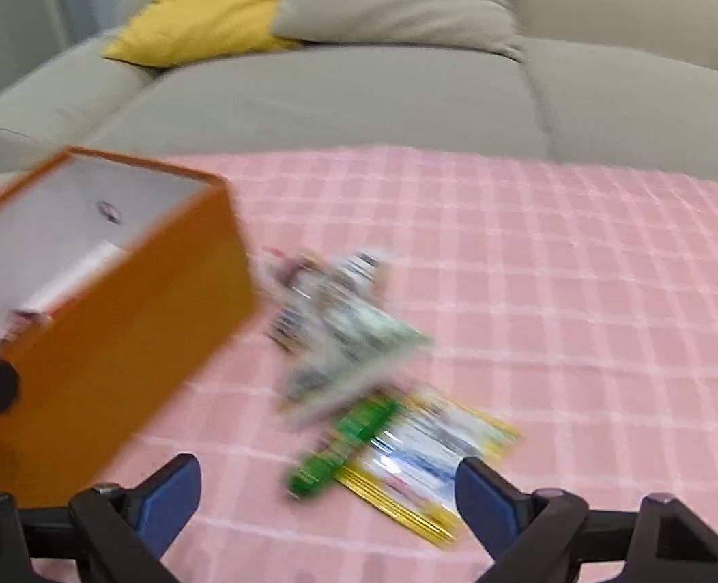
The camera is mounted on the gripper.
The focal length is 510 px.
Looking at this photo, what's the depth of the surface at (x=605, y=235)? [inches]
Somewhere near 16.9 inches.

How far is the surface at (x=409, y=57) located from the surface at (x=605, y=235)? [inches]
Just about 19.8 inches.

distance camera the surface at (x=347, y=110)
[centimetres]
Roughly 65.3 centimetres.

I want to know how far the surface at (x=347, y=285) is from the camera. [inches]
The surface at (x=347, y=285) sits about 11.9 inches away.

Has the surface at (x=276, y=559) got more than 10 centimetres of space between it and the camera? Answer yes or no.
yes

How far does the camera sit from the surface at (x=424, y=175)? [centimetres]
The camera is 51.9 centimetres from the surface at (x=424, y=175).

